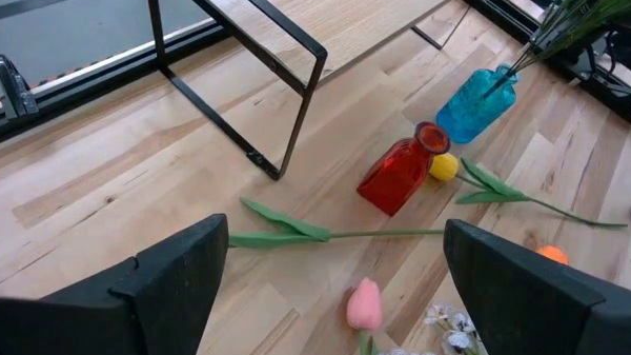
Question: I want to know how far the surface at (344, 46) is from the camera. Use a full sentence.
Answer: The camera is separated from the surface at (344, 46) by 0.287 m.

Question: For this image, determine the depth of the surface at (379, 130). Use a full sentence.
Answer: In this image, the depth of the surface at (379, 130) is roughly 0.458 m.

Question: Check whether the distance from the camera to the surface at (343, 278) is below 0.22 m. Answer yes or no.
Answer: no

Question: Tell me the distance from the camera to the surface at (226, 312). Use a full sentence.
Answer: In this image, the depth of the surface at (226, 312) is roughly 0.306 m.

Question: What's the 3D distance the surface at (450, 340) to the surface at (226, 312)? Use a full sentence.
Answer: Measured point to point, the surface at (450, 340) and the surface at (226, 312) are 0.213 m apart.

